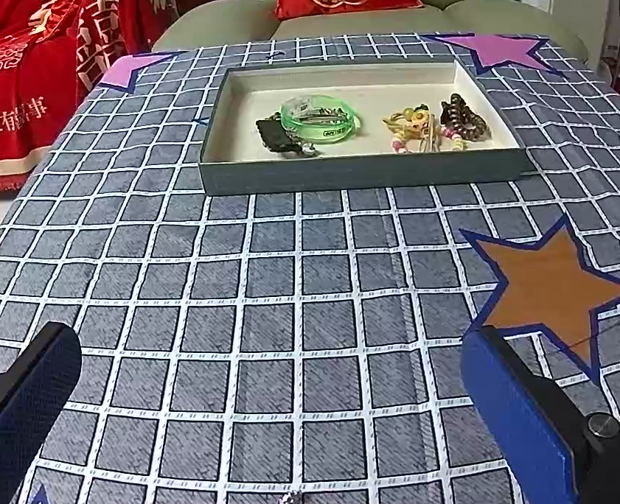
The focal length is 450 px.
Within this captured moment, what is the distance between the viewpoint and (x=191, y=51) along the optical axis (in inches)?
26.22

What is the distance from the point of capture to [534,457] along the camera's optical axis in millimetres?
76

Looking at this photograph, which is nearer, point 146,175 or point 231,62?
point 146,175

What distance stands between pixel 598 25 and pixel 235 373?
1.633 m

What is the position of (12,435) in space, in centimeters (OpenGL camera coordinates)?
(-5.7, -3.9, -7.1)

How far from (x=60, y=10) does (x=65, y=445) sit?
127.8cm

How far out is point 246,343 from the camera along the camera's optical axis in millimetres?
289

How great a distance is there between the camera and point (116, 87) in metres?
0.581

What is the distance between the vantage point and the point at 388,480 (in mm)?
221

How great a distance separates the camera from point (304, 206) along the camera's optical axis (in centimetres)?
38.1

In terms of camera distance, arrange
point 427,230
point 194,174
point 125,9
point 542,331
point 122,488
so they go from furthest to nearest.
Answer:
point 125,9, point 194,174, point 427,230, point 542,331, point 122,488

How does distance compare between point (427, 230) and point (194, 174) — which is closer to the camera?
point (427, 230)

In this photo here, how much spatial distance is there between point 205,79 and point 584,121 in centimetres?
50.2

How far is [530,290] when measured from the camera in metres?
0.305

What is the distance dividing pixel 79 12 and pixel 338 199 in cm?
104.9

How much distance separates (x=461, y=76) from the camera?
0.505m

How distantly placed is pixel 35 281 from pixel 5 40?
1339mm

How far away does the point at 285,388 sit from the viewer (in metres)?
0.266

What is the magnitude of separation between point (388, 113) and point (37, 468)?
0.464 metres

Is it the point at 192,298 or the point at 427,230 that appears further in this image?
the point at 427,230

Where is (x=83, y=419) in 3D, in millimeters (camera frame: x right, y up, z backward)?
(-137, -109, -246)

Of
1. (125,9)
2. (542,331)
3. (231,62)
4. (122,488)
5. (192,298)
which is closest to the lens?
(122,488)

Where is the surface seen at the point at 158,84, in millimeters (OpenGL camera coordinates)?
(-210, 233, -580)
